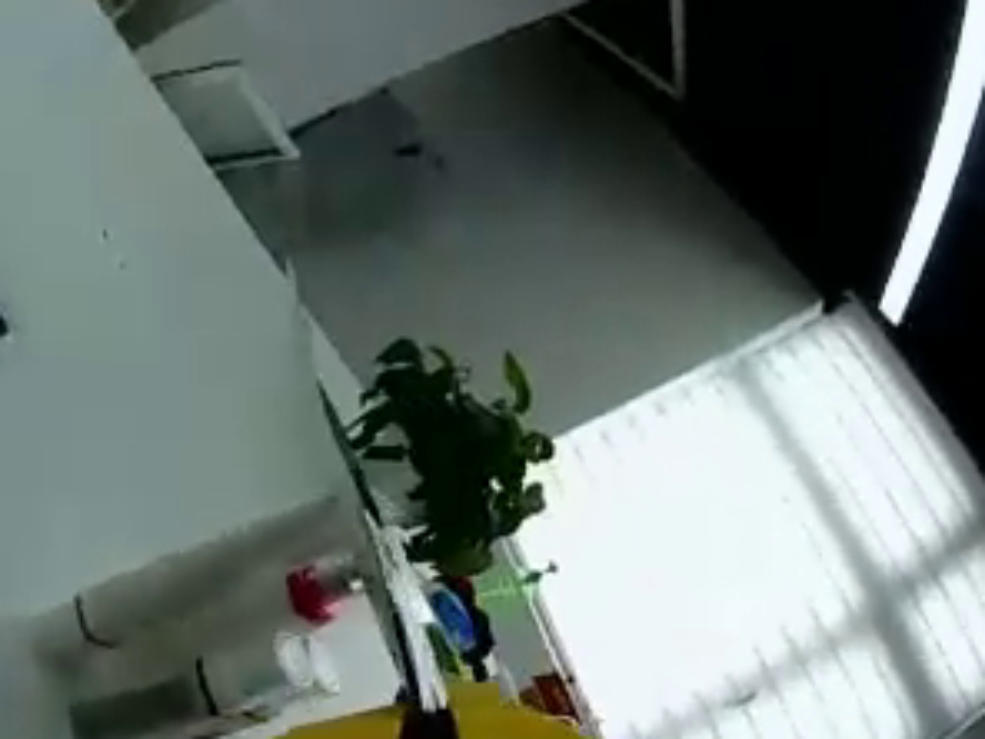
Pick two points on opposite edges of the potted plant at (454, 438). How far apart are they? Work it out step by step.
True size ≈ 35.6 cm
Opposite edges: (400, 339), (506, 535)
Apparent size = √((506 − 400)² + (535 − 339)²) = 223 px
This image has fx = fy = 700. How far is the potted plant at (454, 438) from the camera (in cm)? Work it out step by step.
Distance = focal length × true size / apparent size = 700 × 35.6 / 223 = 111.7 cm
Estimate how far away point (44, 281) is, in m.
0.466
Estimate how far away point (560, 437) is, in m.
2.711
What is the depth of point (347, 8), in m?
2.690
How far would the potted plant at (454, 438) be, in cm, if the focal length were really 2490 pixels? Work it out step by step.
Distance = focal length × true size / apparent size = 2490 × 35.6 / 223 = 397.5 cm
